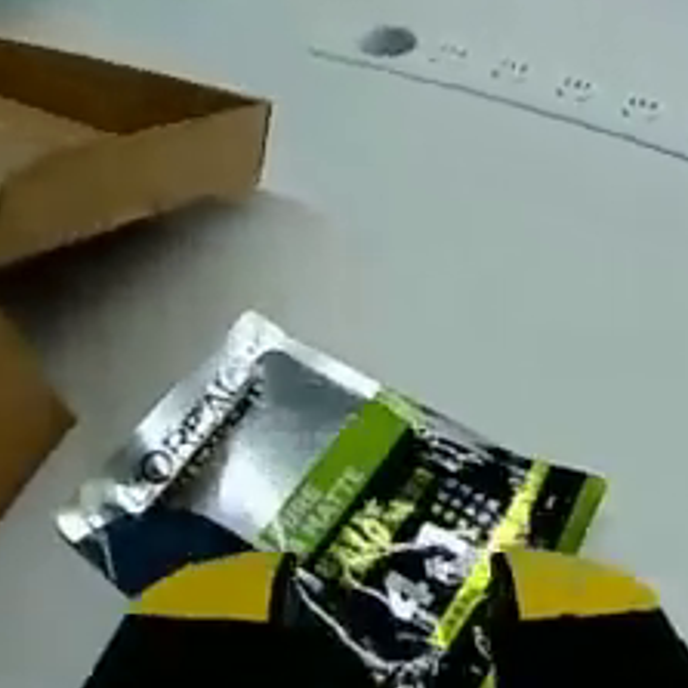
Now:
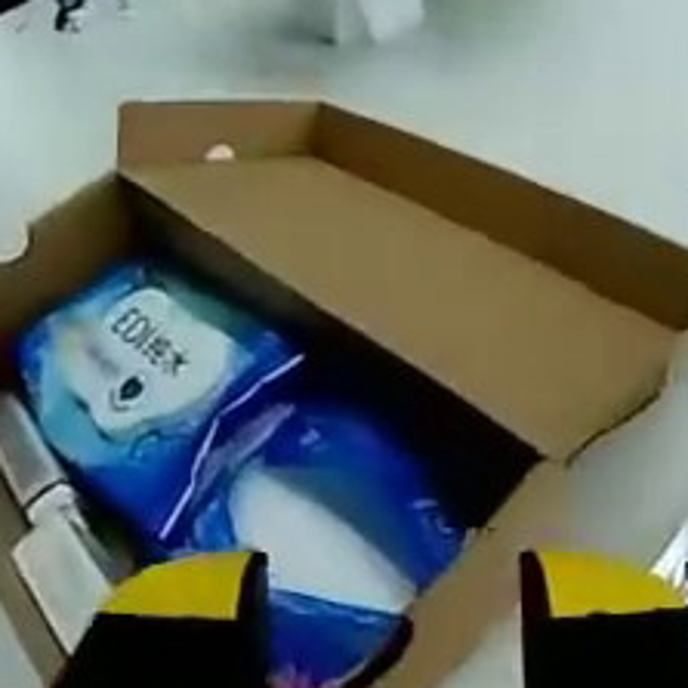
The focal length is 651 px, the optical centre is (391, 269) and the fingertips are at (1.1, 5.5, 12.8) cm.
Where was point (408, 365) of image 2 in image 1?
out of view
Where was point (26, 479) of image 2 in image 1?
out of view
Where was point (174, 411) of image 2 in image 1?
out of view
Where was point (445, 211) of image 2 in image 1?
[47, 107]
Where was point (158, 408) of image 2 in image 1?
out of view
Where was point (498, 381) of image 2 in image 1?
out of view
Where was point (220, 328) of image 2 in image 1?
out of view
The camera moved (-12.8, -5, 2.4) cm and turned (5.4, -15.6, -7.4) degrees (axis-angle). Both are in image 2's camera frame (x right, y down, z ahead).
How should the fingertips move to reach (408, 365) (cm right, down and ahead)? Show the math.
Same point in image 1: out of view, so can't triangulate
Estimated depth ≈ 21.1 cm
Right of the camera = (x - centre x) * depth / focal length = (408 - 391) * 21.1 / 651 = 0.6 cm
Down from the camera = (y - centre y) * depth / focal length = (365 - 269) * 21.1 / 651 = 3.1 cm
Offset = (right, down, depth) - fingertips = (0.6, 3.1, 21.1) - (1.1, 5.5, 12.8) = (-0.5, -2.4, 8.3) cm
Is that point where the fingertips would close? no
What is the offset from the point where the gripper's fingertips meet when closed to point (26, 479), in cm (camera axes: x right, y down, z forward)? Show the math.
Same point in image 1: out of view, so can't triangulate
Estimated depth ≈ 26.1 cm
Right of the camera ≈ -17.2 cm
Down from the camera ≈ 9.9 cm
Offset = (right, down, depth) - fingertips = (-17.2, 9.9, 26.1) - (1.1, 5.5, 12.8) = (-18.3, 4.4, 13.3) cm
Is that point where the fingertips would close? no
